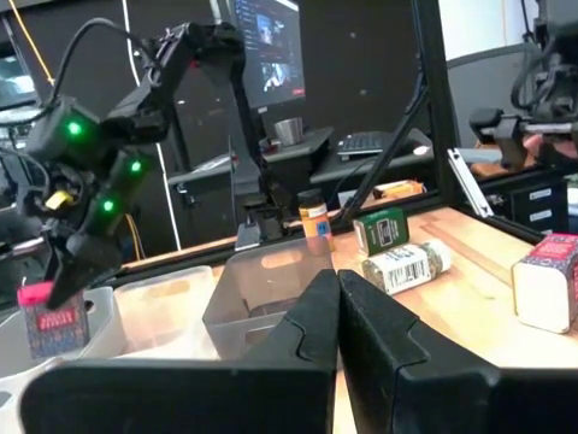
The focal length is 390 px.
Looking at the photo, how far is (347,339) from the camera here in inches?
3.42

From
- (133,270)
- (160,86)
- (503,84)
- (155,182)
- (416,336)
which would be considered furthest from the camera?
(155,182)

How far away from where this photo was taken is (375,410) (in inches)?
2.72

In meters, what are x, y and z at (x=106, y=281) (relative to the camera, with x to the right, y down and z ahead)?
(-0.364, 0.128, 0.772)

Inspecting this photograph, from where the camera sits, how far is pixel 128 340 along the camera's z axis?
54.3 cm

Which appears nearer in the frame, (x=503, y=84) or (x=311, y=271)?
(x=311, y=271)

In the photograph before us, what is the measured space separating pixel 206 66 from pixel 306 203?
0.294m

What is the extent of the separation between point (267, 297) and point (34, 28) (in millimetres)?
2817

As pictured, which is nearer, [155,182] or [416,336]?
[416,336]

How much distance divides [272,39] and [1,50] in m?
2.330

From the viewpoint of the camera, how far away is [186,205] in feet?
3.887

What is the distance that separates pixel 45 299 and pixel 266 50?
3.196ft

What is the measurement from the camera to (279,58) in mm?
1278

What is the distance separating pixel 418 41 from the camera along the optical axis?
72.0 centimetres

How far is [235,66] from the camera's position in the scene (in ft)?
2.237

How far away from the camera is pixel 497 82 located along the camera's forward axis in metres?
1.560

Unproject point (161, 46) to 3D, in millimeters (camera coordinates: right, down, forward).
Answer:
(-194, -260, 594)

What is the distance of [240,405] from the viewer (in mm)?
35

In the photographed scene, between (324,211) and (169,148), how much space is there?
0.726 meters

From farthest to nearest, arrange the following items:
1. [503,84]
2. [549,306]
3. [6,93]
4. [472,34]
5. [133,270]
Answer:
[472,34] → [6,93] → [503,84] → [133,270] → [549,306]

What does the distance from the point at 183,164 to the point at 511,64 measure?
133.3cm

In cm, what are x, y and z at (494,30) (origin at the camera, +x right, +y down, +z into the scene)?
(159.9, -145.1, 302.3)
